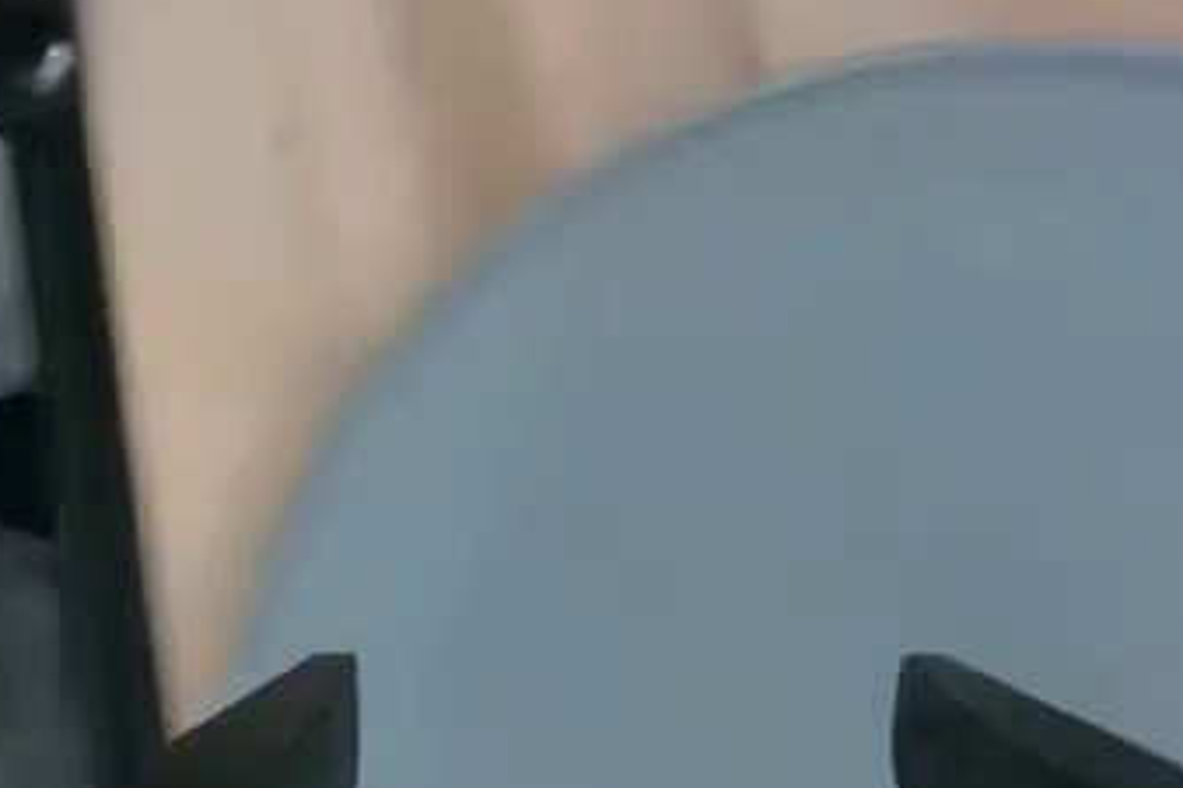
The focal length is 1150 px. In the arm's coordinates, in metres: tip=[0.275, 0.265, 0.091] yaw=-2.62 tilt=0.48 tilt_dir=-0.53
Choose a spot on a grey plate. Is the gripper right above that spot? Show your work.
Grey plate: at (950, 415)
Going straight down, the gripper lands at: (755, 646)
Gap right in the picture ~ 0.032 m
Gap up in the picture ~ 0.040 m
Picture right, in the arm's axes = (cos(yaw), sin(yaw)) = (cos(-2.62), sin(-2.62)) = (-0.867, -0.498)
Picture up, in the arm's axes = (-sin(yaw), cos(yaw)) = (0.498, -0.867)
Move = gap right * picture right + gap up * picture up = 0.032 * (-0.867, -0.498) + 0.040 * (0.498, -0.867) = (-0.008, -0.051) m
Target = tip + move = (0.275, 0.265) + (-0.008, -0.051) = (0.267, 0.214) m
Distance to move = sqrt((-0.008)**2 + (-0.051)**2) = 0.052 m
Lined up (within 0.02 m)? 0.052 >= 0.02, so no
